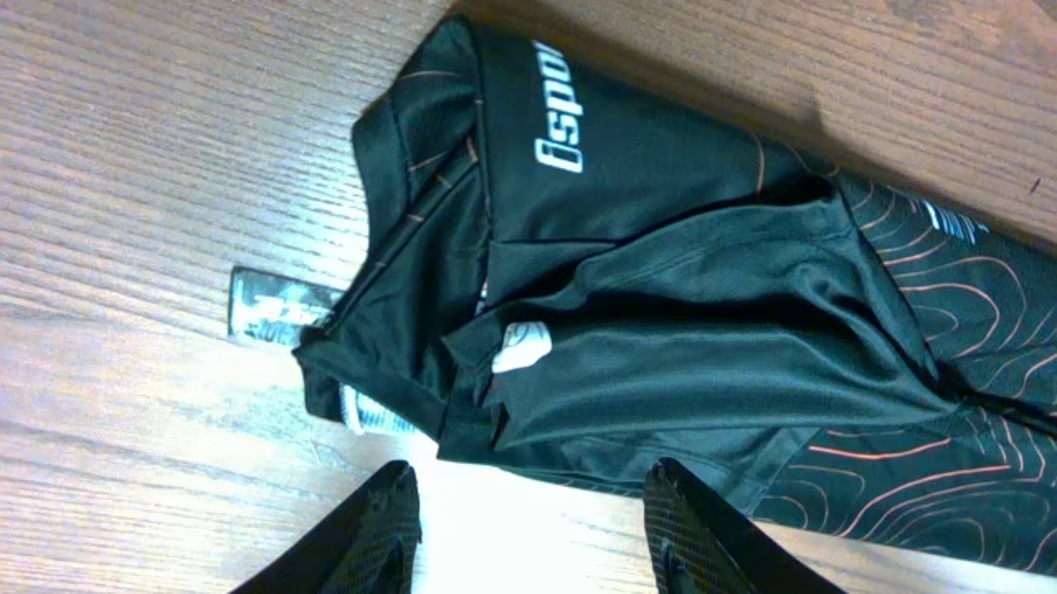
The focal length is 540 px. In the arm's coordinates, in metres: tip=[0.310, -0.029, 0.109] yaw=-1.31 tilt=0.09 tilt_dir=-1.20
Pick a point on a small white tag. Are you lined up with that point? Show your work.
Small white tag: pixel (526, 337)
Where the gripper would land: (506, 275)
Error right in the image ~ 0.006 m
Error up in the image ~ -0.021 m
Image right, in the arm's axes = (cos(yaw), sin(yaw)) = (cos(-1.31), sin(-1.31)) = (0.258, -0.966)
Image up, in the arm's axes = (-sin(yaw), cos(yaw)) = (0.966, 0.258)
Move = error right * image right + error up * image up = 0.006 * (0.258, -0.966) + (-0.021) * (0.966, 0.258) = (-0.019, -0.011) m
New position = tip + move = (0.310, -0.029) + (-0.019, -0.011) = (0.291, -0.040) m
Length of the move = sqrt((-0.019)**2 + (-0.011)**2) = 0.022 m
Lined up (within 0.02 m)? 0.022 >= 0.02, so no
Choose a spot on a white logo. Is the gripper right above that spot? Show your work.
White logo: pixel (559, 155)
Where the gripper would land: (506, 275)
Error right in the image ~ 0.016 m
Error up in the image ~ 0.041 m
Image right, in the arm's axes = (cos(yaw), sin(yaw)) = (cos(-1.31), sin(-1.31)) = (0.258, -0.966)
Image up, in the arm's axes = (-sin(yaw), cos(yaw)) = (0.966, 0.258)
Move = error right * image right + error up * image up = 0.016 * (0.258, -0.966) + 0.041 * (0.966, 0.258) = (0.044, -0.005) m
New position = tip + move = (0.310, -0.029) + (0.044, -0.005) = (0.354, -0.034) m
Length of the move = sqrt(0.044**2 + (-0.005)**2) = 0.044 m
Lined up (within 0.02 m)? 0.044 >= 0.02, so no
